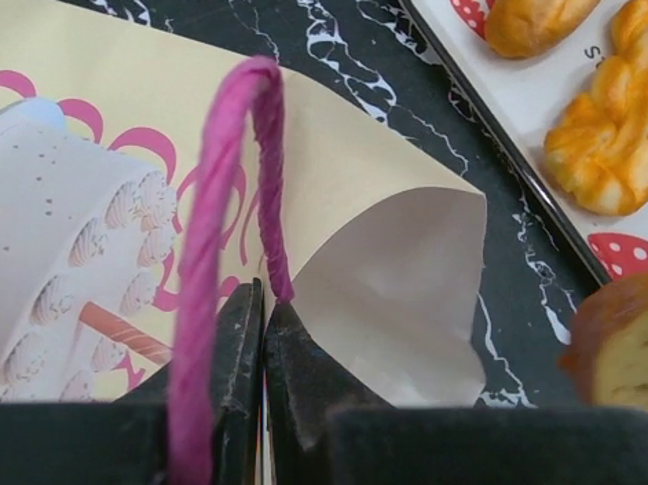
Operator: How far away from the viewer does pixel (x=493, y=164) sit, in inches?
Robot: 15.1
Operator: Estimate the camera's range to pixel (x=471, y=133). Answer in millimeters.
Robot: 387
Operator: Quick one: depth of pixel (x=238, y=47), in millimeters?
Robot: 381
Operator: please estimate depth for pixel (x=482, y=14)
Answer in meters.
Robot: 0.407
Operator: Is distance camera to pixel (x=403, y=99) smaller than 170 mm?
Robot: No
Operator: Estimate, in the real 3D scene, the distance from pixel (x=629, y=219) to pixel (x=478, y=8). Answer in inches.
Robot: 6.6
